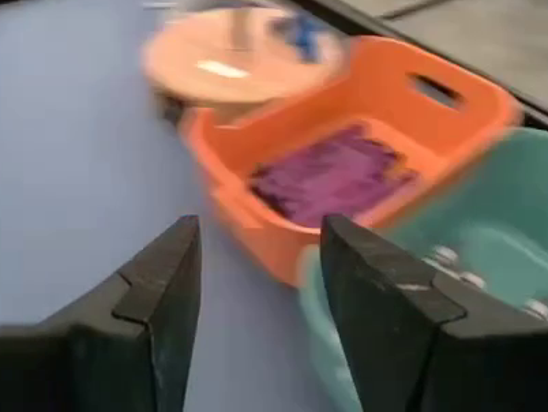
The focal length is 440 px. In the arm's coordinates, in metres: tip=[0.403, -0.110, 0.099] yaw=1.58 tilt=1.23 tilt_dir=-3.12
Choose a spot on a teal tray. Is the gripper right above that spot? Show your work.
Teal tray: at (547, 236)
Going straight down, the gripper lands at: (255, 410)
Offset right in the picture ≈ 0.148 m
Offset up in the picture ≈ 0.071 m
Picture right, in the arm's axes = (cos(yaw), sin(yaw)) = (cos(1.58), sin(1.58)) = (-0.009, 1.000)
Picture up, in the arm's axes = (-sin(yaw), cos(yaw)) = (-1.000, -0.009)
Move = offset right × picture right + offset up × picture up = 0.148 × (-0.009, 1.000) + 0.071 × (-1.000, -0.009) = (-0.072, 0.147) m
Goal = tip + move = (0.403, -0.110) + (-0.072, 0.147) = (0.331, 0.037) m
Distance to move = √((-0.072)² + 0.147²) = 0.164 m
Lined up (within 0.02 m)? 0.164 ≥ 0.02, so no
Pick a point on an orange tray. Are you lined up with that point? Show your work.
Orange tray: at (356, 139)
Going straight down, the gripper lands at: (255, 410)
Offset right in the picture ≈ 0.074 m
Offset up in the picture ≈ 0.154 m
Picture right, in the arm's axes = (cos(yaw), sin(yaw)) = (cos(1.58), sin(1.58)) = (-0.009, 1.000)
Picture up, in the arm's axes = (-sin(yaw), cos(yaw)) = (-1.000, -0.009)
Move = offset right × picture right + offset up × picture up = 0.074 × (-0.009, 1.000) + 0.154 × (-1.000, -0.009) = (-0.155, 0.073) m
Goal = tip + move = (0.403, -0.110) + (-0.155, 0.073) = (0.248, -0.037) m
Distance to move = √((-0.155)² + 0.073²) = 0.171 m
Lined up (within 0.02 m)? 0.171 ≥ 0.02, so no
